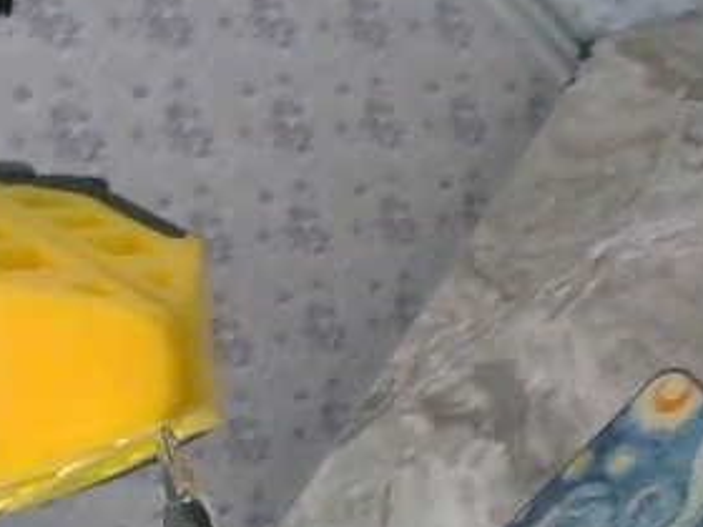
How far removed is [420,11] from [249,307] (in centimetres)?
28.9

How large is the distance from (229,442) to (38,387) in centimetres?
69.4

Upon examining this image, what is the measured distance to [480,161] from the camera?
0.871m

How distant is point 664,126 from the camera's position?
698mm

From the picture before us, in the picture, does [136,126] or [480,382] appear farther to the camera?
[136,126]

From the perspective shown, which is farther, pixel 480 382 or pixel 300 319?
pixel 300 319

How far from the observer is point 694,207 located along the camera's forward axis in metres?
0.618

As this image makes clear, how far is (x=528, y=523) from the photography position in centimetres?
44.7

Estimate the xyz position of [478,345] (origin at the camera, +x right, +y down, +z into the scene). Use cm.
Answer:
(9.3, 6.0, 70.9)

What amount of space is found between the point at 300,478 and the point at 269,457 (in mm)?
35

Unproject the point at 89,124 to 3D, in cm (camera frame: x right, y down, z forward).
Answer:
(-19.0, -10.1, 73.1)

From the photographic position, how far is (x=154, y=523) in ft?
2.502

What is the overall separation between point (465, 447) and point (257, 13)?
374 millimetres

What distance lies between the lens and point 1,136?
0.706m

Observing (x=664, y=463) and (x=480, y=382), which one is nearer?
(x=664, y=463)

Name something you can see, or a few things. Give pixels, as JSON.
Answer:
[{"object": "dangling key", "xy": [184, 513]}]

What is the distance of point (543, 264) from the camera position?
0.710 meters

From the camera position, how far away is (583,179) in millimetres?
737
